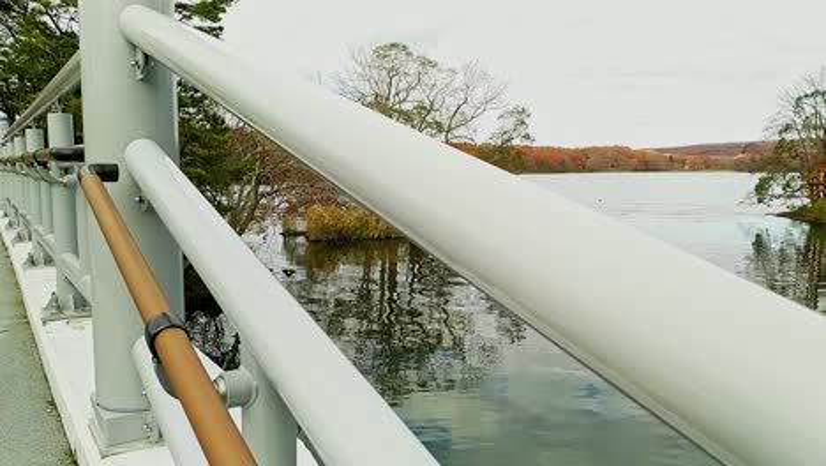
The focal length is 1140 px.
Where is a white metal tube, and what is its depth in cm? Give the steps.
Location: (62, 209)
Edges: (59, 113), (67, 306)
Size in the image = √((67 - 59)² + (306 - 113)²) = 193 px
True size ≈ 80.0 cm
Distance = focal length · true size / size in the image = 1140 · 80.0 / 193 = 472.5 cm
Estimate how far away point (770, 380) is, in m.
3.325
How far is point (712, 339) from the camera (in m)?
3.336
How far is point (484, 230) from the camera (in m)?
3.392
